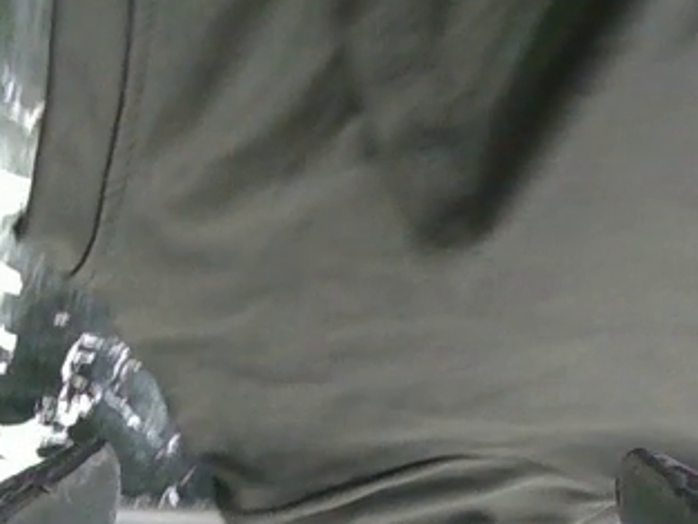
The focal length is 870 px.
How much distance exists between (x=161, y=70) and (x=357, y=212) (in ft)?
0.219

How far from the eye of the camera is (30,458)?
30.8cm

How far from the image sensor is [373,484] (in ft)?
1.122

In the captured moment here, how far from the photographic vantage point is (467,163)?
9.21 inches

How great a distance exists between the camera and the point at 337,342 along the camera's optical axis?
28.2cm

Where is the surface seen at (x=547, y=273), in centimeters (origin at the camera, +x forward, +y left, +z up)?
(27.0, -6.2, -0.4)

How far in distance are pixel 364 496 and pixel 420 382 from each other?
0.073 m

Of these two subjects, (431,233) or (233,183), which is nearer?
(233,183)

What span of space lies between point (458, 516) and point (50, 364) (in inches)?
7.48

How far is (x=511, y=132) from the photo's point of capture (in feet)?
0.749

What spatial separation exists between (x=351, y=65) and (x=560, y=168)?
0.223 ft

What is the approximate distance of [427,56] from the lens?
20.9cm

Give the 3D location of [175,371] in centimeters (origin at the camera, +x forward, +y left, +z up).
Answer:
(28.2, 5.6, -3.6)

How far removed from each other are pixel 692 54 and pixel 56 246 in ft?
0.561

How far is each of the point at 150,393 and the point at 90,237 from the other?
0.074 metres

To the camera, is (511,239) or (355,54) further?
(511,239)

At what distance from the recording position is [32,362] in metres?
0.270

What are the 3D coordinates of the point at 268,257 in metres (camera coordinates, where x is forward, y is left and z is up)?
(0.250, 0.023, 0.001)

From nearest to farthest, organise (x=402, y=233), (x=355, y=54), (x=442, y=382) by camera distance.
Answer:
(x=355, y=54) → (x=402, y=233) → (x=442, y=382)

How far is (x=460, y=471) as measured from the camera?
354mm

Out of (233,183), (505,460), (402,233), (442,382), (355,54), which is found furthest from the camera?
(505,460)

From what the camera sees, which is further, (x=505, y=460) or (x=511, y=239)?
(x=505, y=460)

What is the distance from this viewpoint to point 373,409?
31.2 centimetres
